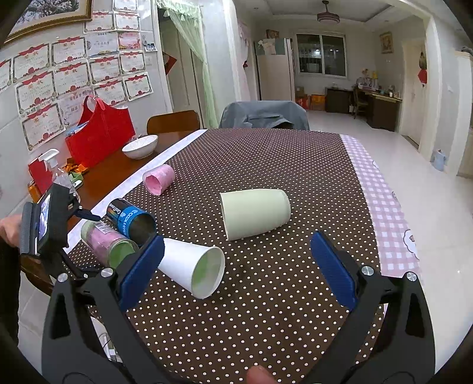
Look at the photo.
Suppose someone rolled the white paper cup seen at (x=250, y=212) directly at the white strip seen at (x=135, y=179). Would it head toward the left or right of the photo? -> left
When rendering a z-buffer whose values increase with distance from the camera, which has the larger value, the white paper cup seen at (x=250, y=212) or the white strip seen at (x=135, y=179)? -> the white strip
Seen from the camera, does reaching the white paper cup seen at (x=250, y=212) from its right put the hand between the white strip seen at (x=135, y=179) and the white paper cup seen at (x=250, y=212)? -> no
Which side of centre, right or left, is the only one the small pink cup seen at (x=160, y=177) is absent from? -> right
